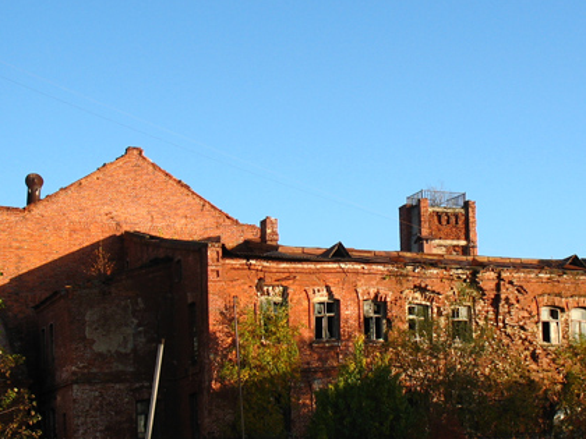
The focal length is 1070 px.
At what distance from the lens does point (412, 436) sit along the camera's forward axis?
27952 mm

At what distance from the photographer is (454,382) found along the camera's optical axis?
1219 inches

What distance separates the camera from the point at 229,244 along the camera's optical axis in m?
43.9

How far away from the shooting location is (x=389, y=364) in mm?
32110

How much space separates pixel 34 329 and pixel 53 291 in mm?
2861

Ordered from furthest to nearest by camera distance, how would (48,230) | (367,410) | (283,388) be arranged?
(48,230)
(283,388)
(367,410)

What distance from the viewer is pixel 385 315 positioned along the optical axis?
35101mm

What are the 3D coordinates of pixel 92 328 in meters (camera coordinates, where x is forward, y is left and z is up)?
(35.51, 6.45, -3.53)

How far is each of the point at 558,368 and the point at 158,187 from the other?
59.1 feet

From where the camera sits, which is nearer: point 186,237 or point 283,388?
point 283,388

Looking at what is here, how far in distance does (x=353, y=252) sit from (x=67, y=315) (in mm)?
9760

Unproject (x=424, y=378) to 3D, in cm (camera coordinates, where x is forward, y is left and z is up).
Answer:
(3132, -387, -468)

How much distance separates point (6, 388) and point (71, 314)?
3736 millimetres

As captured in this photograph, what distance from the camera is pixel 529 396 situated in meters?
31.7

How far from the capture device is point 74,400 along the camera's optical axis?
3498 cm

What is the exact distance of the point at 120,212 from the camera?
142 feet

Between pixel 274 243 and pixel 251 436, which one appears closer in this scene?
pixel 251 436

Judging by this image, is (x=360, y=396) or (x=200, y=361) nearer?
(x=360, y=396)

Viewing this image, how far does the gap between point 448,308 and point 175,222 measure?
44.1 feet

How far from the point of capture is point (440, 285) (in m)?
35.9

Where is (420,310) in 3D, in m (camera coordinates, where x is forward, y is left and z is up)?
(35.61, -4.26, -3.03)

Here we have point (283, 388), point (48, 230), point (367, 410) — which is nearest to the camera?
point (367, 410)

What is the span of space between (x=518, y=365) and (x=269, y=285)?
816 cm
